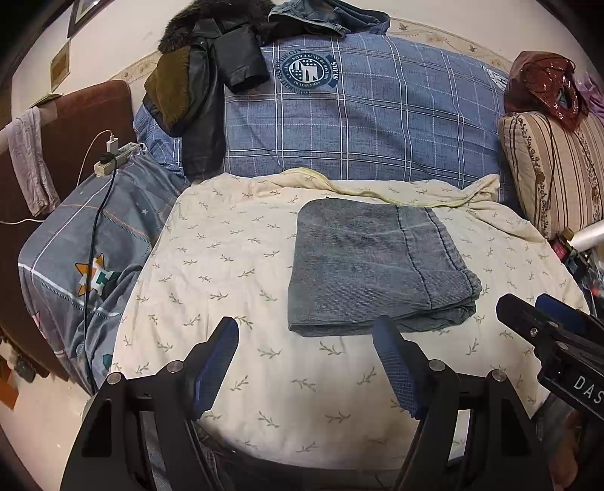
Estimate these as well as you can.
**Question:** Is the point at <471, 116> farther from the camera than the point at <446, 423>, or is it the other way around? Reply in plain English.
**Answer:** The point at <471, 116>, I'd say.

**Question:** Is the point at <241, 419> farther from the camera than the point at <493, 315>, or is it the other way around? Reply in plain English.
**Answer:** The point at <493, 315>, I'd say.

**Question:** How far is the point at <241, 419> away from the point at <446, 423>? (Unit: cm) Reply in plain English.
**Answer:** Looks like 22.3 cm.

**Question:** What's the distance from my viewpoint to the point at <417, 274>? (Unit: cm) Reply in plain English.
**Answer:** Depth: 23.3 cm.

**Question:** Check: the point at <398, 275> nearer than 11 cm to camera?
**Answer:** no

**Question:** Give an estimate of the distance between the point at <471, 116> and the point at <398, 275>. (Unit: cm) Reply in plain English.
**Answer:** Roughly 55.6 cm in a straight line.

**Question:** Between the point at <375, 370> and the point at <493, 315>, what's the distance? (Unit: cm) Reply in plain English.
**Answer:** About 19.8 cm.

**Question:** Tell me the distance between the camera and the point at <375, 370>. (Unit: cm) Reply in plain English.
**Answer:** The camera is 22.6 cm from the point at <375, 370>.

